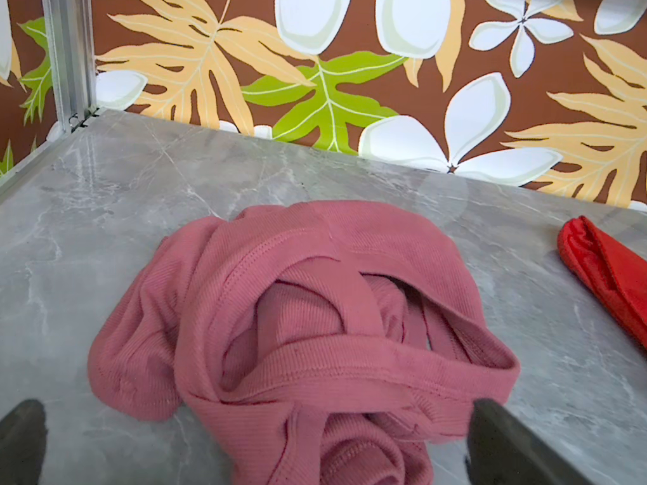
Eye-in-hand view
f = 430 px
Pixel (462, 66) is at a depth of 48.1 centimeters.
The distance from the camera to pixel (333, 84) is 49.2 centimeters.
The distance from the camera to pixel (332, 435) is 20.8 centimeters.
The distance from the camera to pixel (398, 18) exceeds that to pixel (414, 382) by 20.5 centimeters.
The distance from the camera to pixel (380, 125) comes out to 52.2 centimeters.
